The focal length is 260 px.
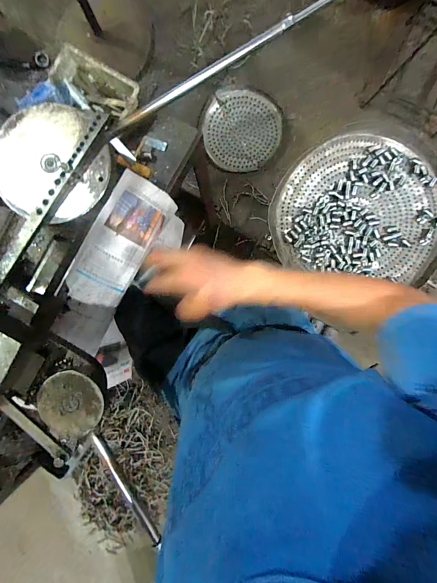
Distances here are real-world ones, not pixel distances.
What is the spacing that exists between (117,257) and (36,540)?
185.1cm

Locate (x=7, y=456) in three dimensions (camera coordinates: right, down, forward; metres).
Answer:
(-0.475, 0.371, 0.590)

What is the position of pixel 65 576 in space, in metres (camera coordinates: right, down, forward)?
(-0.832, 1.547, 1.424)

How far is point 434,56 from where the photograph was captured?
1.206m

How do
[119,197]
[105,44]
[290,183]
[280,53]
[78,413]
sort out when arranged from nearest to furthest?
[78,413], [119,197], [290,183], [280,53], [105,44]

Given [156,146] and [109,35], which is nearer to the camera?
[156,146]

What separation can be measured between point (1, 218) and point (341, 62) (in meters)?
1.549

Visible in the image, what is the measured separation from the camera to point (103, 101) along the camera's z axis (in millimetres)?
534

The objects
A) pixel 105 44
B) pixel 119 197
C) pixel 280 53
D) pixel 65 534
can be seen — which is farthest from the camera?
pixel 65 534

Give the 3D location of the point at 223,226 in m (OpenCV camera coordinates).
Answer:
(0.027, -0.315, 1.259)

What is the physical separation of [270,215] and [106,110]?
40.5cm

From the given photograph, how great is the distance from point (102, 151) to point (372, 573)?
535mm

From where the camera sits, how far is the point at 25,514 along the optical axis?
140.1 centimetres

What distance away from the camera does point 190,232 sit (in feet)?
3.816

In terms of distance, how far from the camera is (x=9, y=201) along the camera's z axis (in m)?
0.417

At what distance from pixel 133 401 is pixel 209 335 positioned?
941 millimetres

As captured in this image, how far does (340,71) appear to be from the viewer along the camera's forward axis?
4.061 ft

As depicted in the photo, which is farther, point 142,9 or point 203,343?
point 142,9

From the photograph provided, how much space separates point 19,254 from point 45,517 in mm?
1779

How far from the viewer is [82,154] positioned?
41.0cm

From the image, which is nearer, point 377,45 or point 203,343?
point 203,343

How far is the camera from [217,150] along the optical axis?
1.247m

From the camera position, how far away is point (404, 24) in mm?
1165
